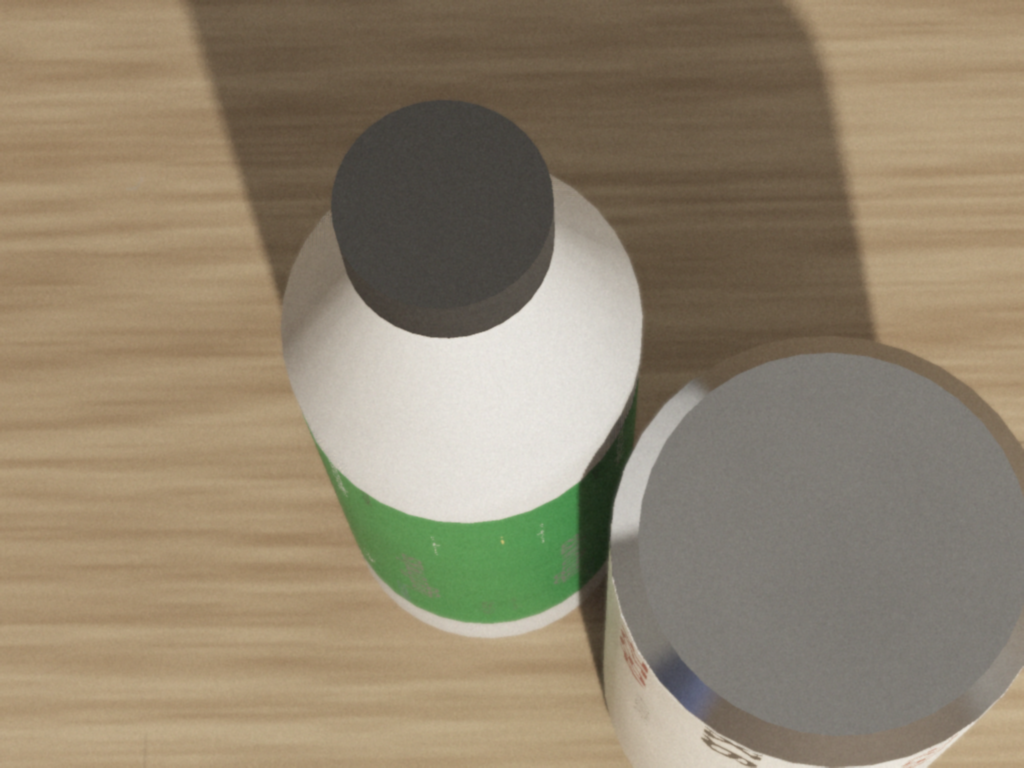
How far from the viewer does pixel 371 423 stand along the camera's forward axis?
0.346 m

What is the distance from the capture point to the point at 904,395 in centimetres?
35.1

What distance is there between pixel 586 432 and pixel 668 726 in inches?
2.02

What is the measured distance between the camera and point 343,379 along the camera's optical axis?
1.130 ft

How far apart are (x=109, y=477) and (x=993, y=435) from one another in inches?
7.92

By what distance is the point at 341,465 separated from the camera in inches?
14.39

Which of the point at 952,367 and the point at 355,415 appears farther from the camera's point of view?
the point at 952,367

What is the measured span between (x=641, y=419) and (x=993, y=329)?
7.5 centimetres

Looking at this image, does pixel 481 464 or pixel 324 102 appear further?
pixel 324 102

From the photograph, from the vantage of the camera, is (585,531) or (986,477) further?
(585,531)

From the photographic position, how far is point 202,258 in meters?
0.490

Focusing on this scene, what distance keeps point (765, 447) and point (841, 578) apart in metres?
0.023

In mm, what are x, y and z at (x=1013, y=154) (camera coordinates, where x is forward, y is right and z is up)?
(492, 106, 48)

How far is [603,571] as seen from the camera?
1.514 ft

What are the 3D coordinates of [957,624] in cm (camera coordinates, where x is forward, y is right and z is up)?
(34.1, 6.5, -3.5)

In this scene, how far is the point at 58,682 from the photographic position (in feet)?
1.527

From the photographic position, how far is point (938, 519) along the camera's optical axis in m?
0.345
